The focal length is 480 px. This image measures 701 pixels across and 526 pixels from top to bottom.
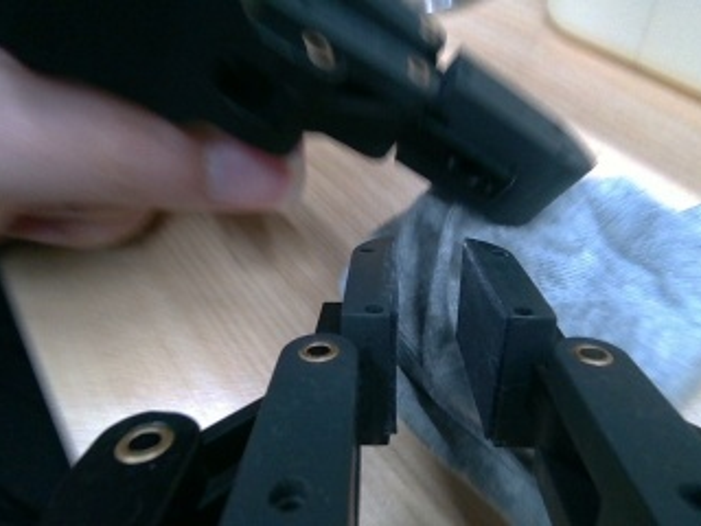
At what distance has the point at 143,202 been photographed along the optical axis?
0.303ft

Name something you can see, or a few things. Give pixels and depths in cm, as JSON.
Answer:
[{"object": "sock", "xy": [680, 272], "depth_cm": 8.9}]

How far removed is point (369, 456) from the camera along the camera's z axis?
4.32 inches

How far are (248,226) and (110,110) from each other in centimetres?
7.7

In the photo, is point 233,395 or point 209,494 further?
point 233,395

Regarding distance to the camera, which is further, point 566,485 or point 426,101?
point 426,101

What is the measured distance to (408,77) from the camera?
0.084m

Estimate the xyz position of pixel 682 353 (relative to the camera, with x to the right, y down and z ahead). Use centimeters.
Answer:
(6.1, 1.7, 8.2)

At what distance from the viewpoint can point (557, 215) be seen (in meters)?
0.095

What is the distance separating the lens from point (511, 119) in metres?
0.091

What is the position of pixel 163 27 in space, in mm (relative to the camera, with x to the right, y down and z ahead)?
(-26, -33, 69)

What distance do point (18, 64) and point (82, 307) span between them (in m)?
0.086

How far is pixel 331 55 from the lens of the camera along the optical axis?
0.079 m

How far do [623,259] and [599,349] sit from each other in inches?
1.39

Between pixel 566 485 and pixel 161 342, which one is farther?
pixel 161 342

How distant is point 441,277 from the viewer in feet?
0.313

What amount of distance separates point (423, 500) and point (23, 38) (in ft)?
0.360

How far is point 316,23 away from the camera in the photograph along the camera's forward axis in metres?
0.077
